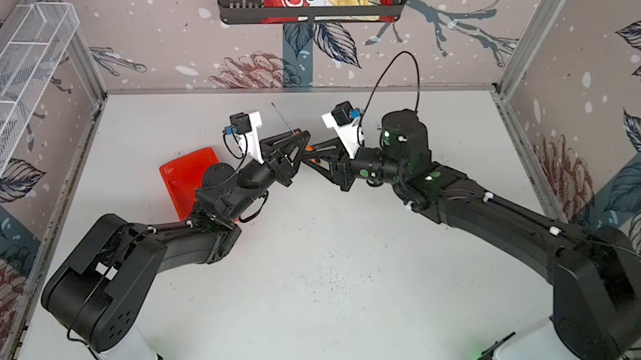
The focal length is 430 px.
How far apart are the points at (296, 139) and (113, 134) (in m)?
0.610
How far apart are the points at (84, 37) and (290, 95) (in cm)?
58.7
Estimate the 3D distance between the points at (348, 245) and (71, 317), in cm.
60.2
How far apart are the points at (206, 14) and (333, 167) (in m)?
0.576
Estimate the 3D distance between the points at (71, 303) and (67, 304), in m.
0.005
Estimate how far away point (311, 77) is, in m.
1.249
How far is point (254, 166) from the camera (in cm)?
74.6
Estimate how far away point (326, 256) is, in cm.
91.4
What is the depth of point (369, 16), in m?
0.919
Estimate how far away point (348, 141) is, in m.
0.720
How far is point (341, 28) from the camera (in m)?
1.140
